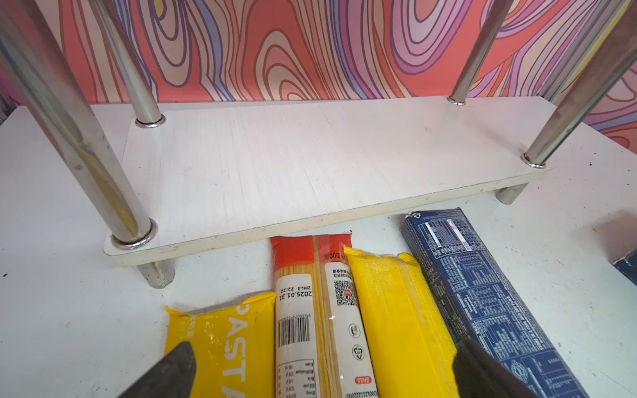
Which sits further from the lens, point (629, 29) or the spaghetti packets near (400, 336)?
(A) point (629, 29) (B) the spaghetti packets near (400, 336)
(A)
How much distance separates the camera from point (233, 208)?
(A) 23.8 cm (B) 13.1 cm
(A)
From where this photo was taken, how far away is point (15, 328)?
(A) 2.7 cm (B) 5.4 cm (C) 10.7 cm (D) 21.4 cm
(D)
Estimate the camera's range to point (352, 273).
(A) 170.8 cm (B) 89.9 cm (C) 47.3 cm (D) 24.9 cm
(D)
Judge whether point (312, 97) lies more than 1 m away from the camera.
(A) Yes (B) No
(B)
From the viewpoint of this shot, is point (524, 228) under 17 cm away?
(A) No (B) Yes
(A)
